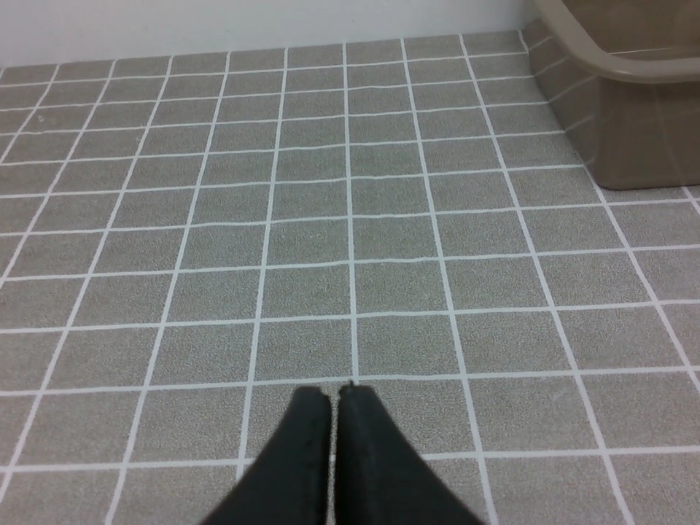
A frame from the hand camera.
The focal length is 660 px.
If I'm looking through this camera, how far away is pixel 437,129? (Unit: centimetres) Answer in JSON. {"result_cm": 45}
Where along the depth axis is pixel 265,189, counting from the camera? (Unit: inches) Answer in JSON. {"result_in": 16}
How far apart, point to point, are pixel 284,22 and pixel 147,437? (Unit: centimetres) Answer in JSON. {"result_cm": 38}
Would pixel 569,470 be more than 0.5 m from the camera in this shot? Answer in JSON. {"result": false}
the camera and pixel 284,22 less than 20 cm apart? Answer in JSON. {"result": false}
